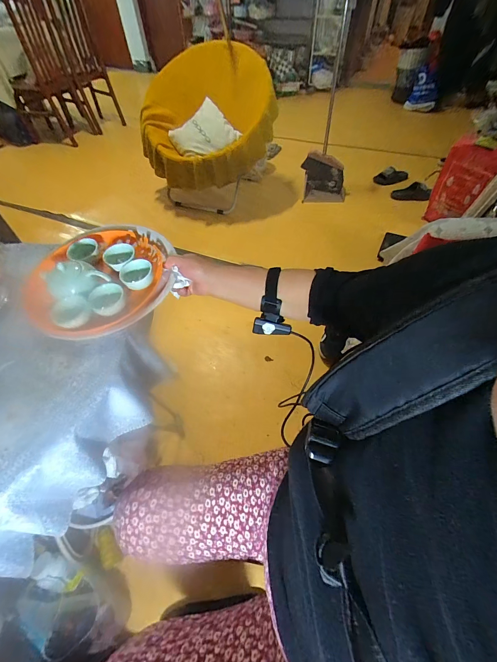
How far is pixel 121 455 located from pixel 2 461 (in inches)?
13.00

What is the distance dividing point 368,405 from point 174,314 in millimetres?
1135

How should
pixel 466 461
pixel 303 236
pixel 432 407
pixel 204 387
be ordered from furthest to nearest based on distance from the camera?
1. pixel 303 236
2. pixel 204 387
3. pixel 432 407
4. pixel 466 461

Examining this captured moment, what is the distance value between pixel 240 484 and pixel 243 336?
77.3cm

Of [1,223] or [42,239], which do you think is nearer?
[1,223]

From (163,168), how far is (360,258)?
52.38 inches

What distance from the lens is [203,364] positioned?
3.898 ft

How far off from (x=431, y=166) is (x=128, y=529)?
277.9cm

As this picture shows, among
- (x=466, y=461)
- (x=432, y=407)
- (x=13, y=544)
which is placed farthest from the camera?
(x=13, y=544)

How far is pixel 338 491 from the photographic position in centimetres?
25.9

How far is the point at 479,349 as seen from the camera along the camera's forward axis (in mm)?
174

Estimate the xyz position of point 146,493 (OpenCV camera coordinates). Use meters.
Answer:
(-0.164, 0.260, 0.459)

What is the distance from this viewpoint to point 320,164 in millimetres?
1748

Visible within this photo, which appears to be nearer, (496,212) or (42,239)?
(496,212)

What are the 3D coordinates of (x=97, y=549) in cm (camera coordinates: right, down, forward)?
(-41.5, 59.9, 78.4)

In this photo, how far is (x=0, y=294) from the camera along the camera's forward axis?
559mm

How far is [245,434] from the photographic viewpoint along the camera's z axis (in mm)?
987

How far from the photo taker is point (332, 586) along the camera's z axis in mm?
224

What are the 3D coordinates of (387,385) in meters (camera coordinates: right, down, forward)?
(0.104, 0.041, 0.215)

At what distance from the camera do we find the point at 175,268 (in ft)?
1.72

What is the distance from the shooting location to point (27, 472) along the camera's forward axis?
35.8cm

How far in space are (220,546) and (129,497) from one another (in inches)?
6.40

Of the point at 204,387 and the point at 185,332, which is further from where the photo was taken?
the point at 185,332
